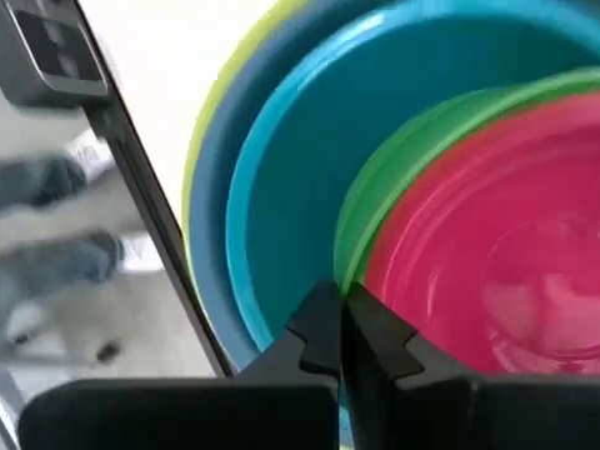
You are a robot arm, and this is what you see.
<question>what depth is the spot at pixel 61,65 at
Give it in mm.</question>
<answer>198</answer>
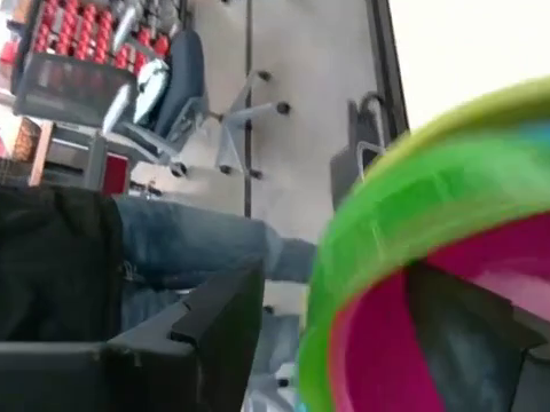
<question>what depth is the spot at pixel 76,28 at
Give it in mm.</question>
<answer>2768</answer>
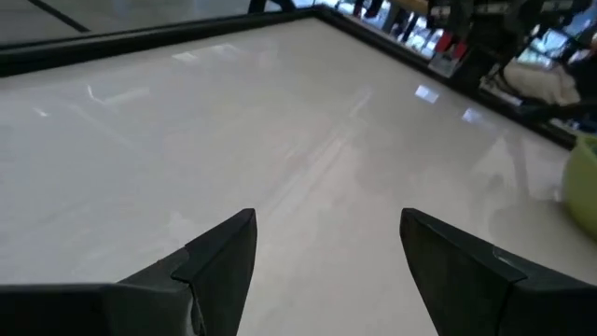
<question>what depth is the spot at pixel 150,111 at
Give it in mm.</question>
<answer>298</answer>
